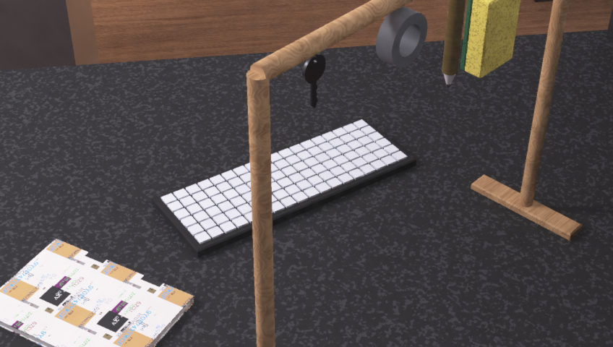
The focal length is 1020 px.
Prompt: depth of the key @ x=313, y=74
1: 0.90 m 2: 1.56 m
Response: 1

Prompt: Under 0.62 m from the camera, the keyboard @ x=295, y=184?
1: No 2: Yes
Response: 1

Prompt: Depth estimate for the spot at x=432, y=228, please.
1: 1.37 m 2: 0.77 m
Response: 1

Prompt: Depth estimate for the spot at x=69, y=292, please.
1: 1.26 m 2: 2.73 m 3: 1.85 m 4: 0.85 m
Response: 1

